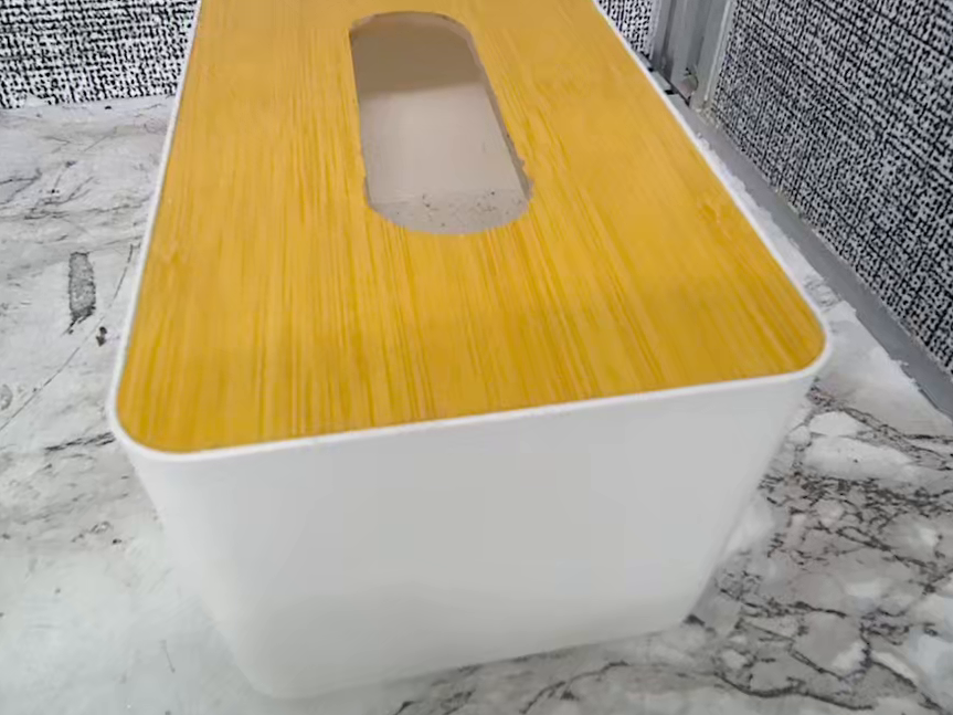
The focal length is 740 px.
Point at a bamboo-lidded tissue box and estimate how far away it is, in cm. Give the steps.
Location: (479, 343)
Edges: (121, 356), (763, 239)
Size in pixels = √((763 − 121)² + (356 − 239)²) = 653 px
Physical size ≈ 12.8 cm
Distance = focal length × physical size / size in pixels = 740 × 12.8 / 653 = 14.5 cm
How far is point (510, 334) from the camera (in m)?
0.138
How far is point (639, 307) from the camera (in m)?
0.144
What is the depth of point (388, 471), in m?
0.130
